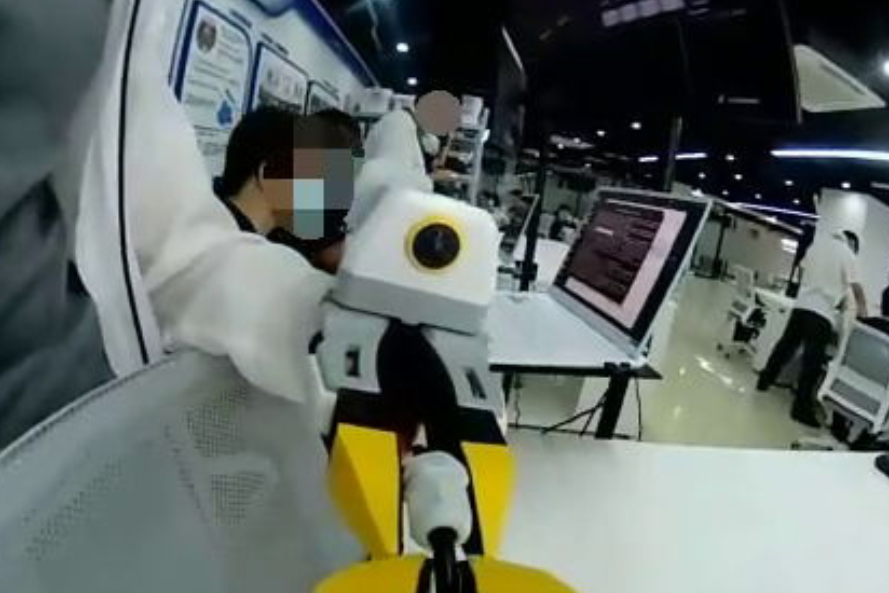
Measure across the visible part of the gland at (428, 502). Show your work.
Actual span: about 2.1 cm
Endpoints: (404, 502), (469, 502)
Span in pixels = 469 - 404 = 65 px
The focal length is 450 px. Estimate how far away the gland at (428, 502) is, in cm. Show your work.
Distance from the camera = focal length * actual span / span in pixels = 450 * 2.1 / 65 = 14.5 cm
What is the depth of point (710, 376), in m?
3.442
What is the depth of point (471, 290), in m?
0.226
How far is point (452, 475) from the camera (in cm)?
14.4
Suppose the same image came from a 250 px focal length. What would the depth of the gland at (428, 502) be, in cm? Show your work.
Distance from the camera = focal length * actual span / span in pixels = 250 * 2.1 / 65 = 8.1 cm
